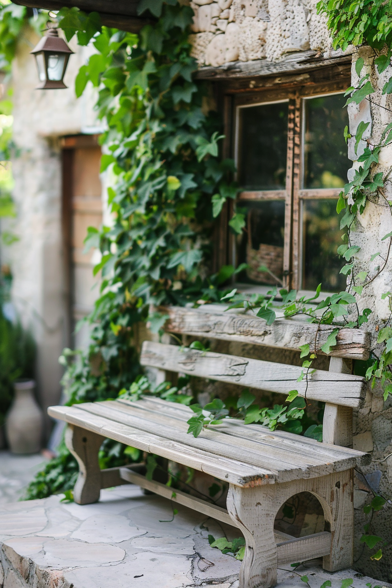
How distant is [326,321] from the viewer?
2398mm

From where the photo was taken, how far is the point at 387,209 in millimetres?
2354

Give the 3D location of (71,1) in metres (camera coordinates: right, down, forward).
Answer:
(-0.55, -1.30, 2.67)

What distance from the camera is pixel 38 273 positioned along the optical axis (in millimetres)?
4875

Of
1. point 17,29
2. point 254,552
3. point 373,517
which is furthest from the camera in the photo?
point 17,29

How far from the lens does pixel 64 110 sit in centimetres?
441

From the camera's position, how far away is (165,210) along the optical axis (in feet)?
10.4

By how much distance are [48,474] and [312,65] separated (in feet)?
8.85

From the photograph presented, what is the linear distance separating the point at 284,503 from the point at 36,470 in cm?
228

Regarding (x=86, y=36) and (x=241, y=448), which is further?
(x=86, y=36)

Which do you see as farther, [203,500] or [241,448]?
[203,500]

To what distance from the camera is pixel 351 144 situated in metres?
2.48

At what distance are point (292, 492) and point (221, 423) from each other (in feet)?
1.65

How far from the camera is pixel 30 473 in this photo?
4.37m

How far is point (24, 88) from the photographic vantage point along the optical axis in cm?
489

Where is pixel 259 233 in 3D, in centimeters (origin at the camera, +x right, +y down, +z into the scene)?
(32, -31, 309)

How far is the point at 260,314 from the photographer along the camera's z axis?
251 centimetres

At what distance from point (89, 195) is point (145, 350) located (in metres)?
1.96

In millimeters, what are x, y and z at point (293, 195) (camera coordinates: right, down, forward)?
(468, -474, 2896)

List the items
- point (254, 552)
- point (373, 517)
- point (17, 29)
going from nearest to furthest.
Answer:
point (254, 552) < point (373, 517) < point (17, 29)

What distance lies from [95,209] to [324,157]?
227 centimetres

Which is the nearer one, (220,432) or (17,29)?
(220,432)

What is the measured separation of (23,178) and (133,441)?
3.24 meters
